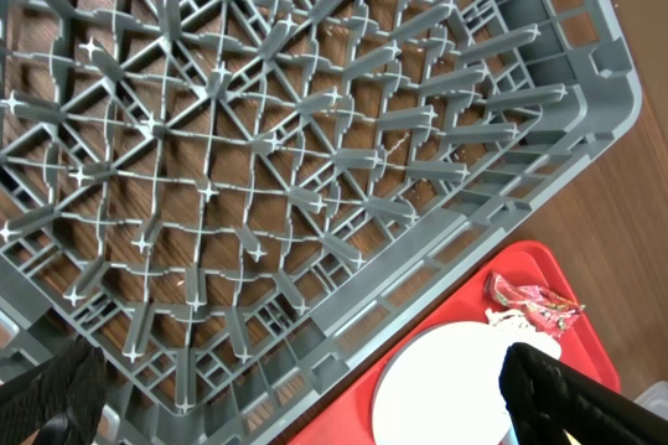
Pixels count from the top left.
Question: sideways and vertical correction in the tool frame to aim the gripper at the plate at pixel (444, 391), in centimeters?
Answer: Move 15.6 cm to the right and 28.7 cm down.

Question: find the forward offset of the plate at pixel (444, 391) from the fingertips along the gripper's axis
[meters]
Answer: The plate at pixel (444, 391) is 0.244 m ahead.

